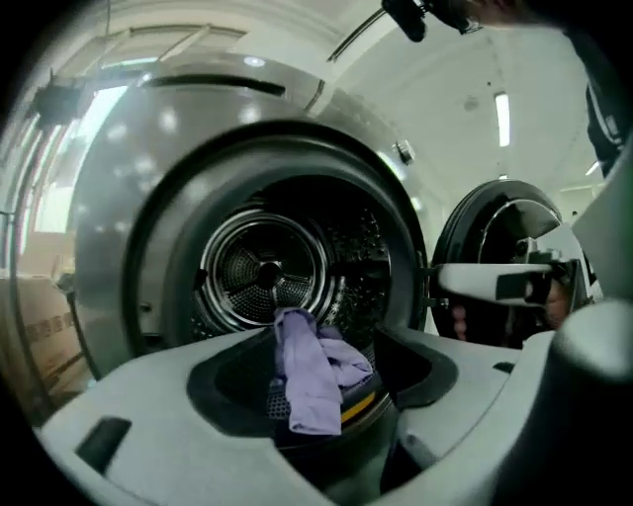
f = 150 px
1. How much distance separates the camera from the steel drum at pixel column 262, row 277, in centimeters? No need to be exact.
approximately 58 centimeters
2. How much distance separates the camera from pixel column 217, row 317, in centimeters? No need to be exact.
approximately 46 centimeters
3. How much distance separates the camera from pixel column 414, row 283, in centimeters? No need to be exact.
approximately 30 centimeters
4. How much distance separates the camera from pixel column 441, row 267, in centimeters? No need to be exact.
approximately 24 centimeters
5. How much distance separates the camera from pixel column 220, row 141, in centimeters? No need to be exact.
approximately 10 centimeters
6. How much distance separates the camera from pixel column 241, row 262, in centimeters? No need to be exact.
approximately 55 centimeters
